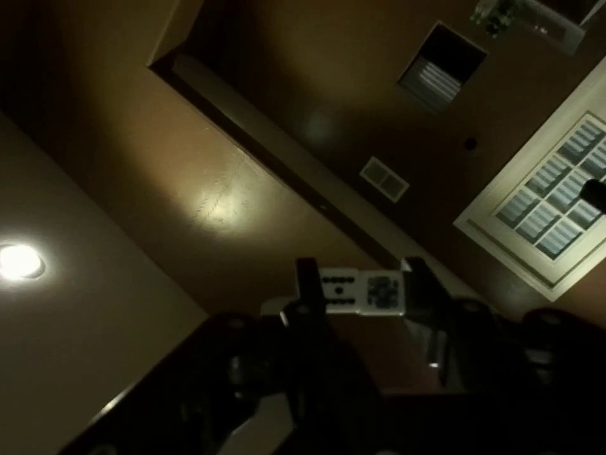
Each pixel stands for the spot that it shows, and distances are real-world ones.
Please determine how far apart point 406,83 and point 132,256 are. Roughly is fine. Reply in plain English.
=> I'd say 2.4 metres.
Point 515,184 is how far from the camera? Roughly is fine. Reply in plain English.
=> Depth: 3.4 metres.
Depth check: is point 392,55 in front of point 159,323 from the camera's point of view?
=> Nope.
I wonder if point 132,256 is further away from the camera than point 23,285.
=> Yep.
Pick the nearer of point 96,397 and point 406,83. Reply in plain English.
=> Point 96,397 is in front.
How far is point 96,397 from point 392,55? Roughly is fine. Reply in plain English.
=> About 3.1 metres apart.
